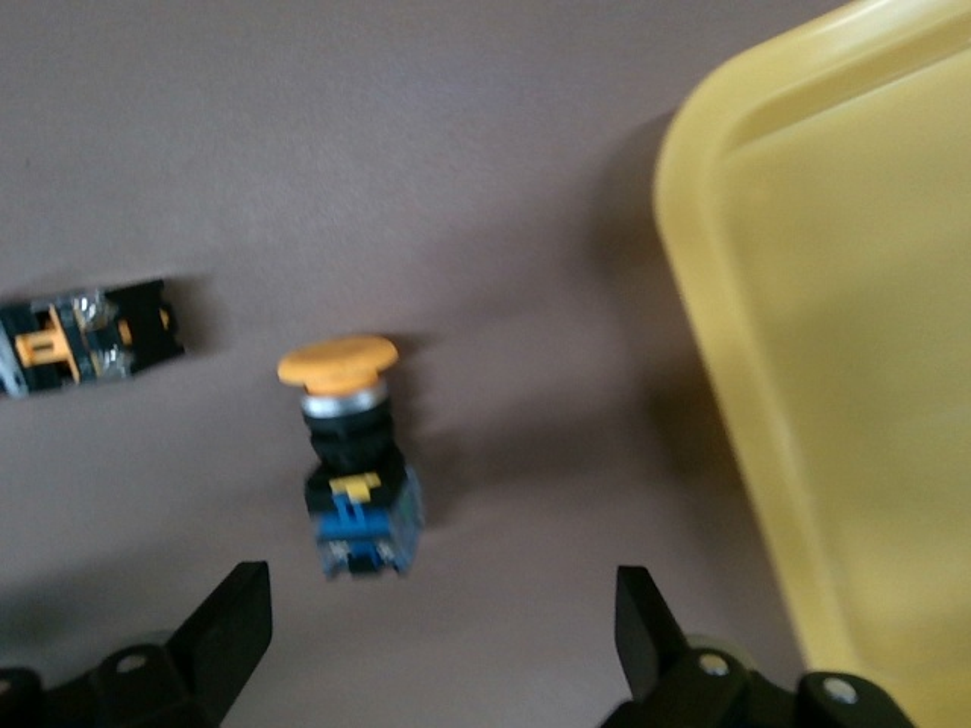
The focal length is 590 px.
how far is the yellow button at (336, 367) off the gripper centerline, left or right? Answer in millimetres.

My estimate is 36 millimetres left.

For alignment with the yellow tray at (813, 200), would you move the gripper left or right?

Hmm, right.

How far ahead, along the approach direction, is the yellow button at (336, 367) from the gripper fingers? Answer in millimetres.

Close to 25 millimetres.

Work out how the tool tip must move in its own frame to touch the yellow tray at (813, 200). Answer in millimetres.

Shift 116 millimetres right, 110 millimetres up and 36 millimetres forward.

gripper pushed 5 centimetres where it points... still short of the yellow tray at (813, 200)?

no

